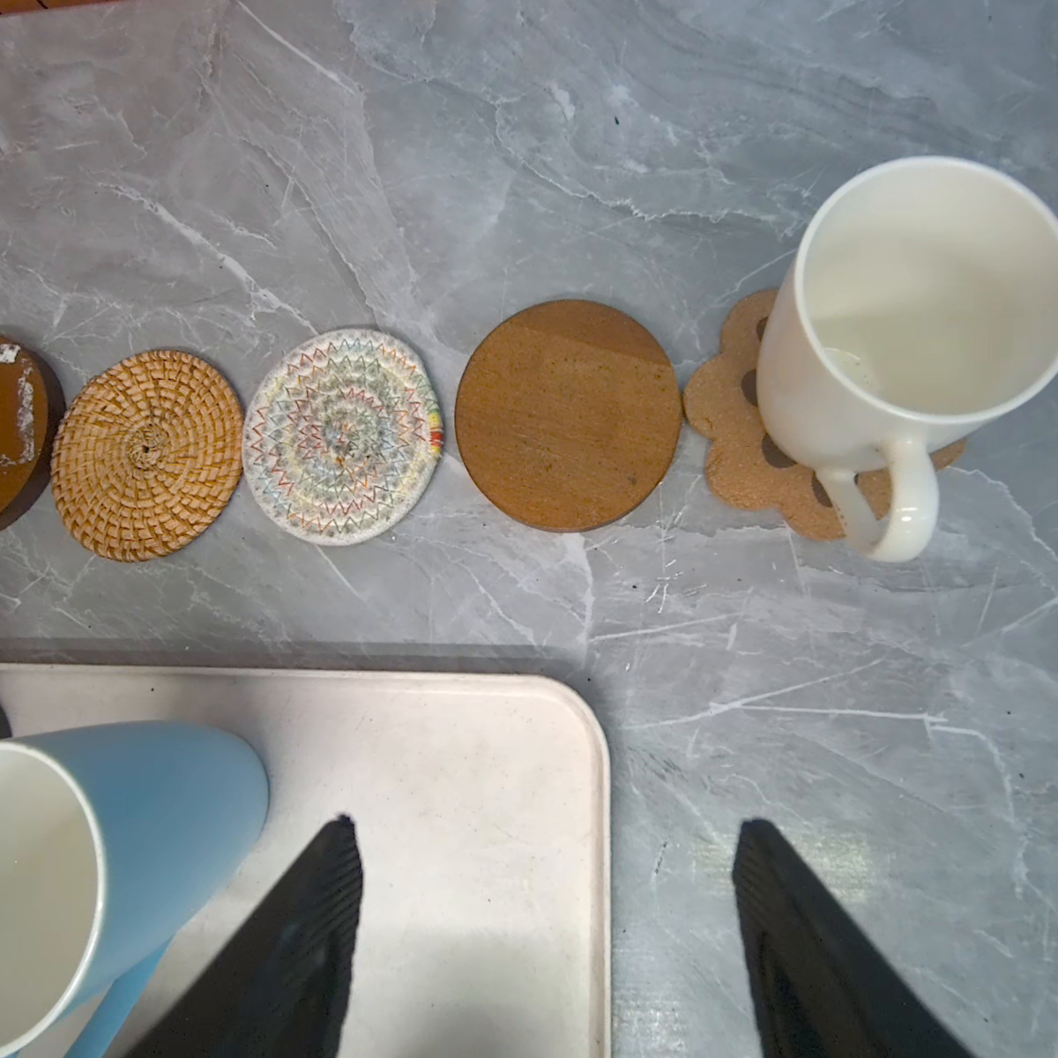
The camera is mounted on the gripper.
Question: quick check: the glossy brown coaster located at 569,413 or the cream-white cup closer to cam?
A: the glossy brown coaster
B: the cream-white cup
Answer: B

Question: Before I do anything, I need to know how wide the glossy brown coaster located at 569,413 is.
A: 10.8 cm
B: 7.0 cm
Answer: A

